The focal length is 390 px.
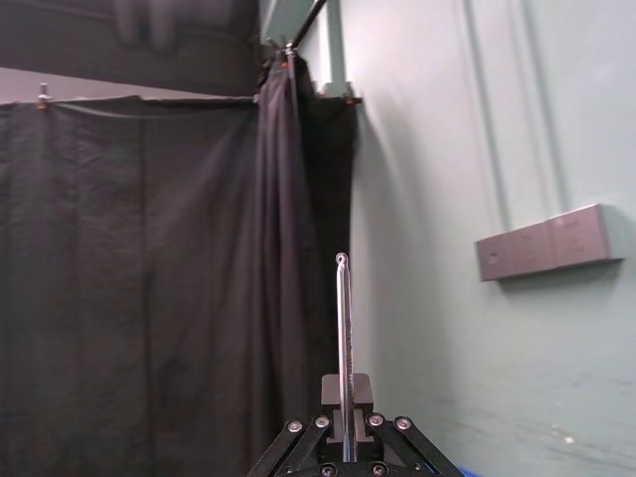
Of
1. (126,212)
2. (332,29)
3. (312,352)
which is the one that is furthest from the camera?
(332,29)

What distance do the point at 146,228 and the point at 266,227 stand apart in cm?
40.3

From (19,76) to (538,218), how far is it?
3150 mm

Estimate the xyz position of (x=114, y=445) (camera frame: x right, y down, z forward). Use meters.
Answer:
(-0.573, 0.557, 1.073)

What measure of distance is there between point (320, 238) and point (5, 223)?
946mm

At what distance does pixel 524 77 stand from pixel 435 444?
880 millimetres

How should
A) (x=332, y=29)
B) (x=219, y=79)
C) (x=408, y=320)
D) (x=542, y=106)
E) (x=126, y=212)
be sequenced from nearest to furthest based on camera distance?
1. (x=542, y=106)
2. (x=408, y=320)
3. (x=126, y=212)
4. (x=332, y=29)
5. (x=219, y=79)

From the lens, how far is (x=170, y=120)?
1.281 m

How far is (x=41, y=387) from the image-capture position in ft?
3.520

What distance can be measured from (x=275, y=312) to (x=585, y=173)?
729 mm

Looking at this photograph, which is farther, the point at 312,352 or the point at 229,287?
the point at 229,287

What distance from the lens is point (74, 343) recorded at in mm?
1108

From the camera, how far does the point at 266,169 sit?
1.148 m

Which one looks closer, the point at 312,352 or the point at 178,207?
the point at 312,352

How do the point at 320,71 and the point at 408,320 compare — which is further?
the point at 320,71

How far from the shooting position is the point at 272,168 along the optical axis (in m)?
1.107

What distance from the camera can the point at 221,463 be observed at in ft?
3.607

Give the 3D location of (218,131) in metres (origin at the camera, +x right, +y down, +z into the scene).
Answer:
(-0.346, -0.378, 1.303)

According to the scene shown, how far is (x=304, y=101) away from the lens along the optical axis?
1172 millimetres

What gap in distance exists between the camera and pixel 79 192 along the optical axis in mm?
1193

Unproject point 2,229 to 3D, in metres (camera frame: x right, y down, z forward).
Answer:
(-0.945, -0.047, 1.147)

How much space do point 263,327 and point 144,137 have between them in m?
0.736

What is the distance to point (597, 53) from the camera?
628 mm
